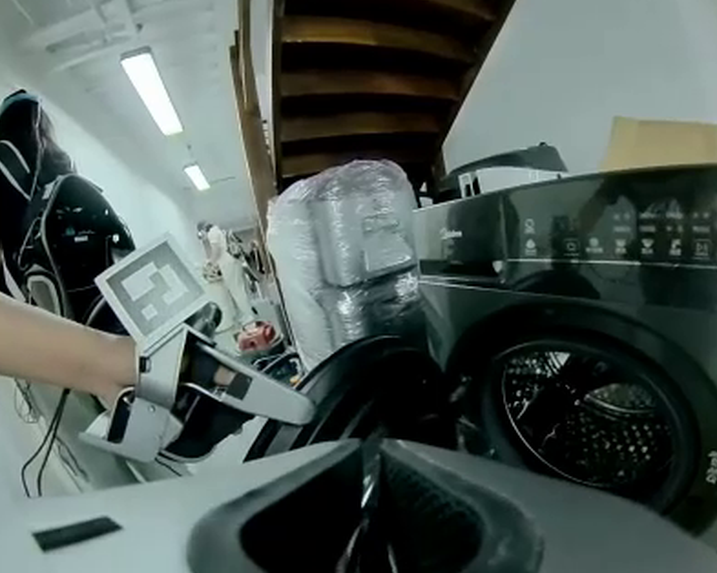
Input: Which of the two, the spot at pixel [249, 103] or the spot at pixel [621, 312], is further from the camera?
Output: The spot at pixel [249, 103].
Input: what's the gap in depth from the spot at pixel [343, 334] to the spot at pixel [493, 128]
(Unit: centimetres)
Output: 47.8 cm.
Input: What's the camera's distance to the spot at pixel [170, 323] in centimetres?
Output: 16.5 cm.
